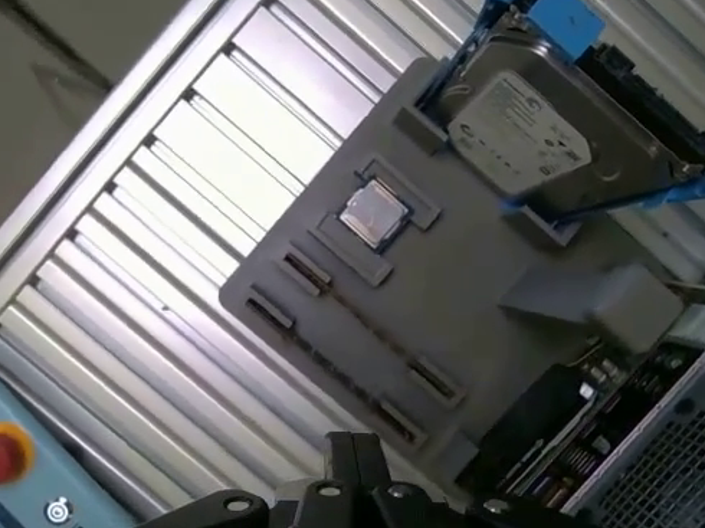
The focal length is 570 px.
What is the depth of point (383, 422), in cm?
36.0
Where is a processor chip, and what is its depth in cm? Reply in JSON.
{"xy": [373, 213], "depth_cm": 35.3}
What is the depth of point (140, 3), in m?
1.02
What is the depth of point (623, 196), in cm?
26.4
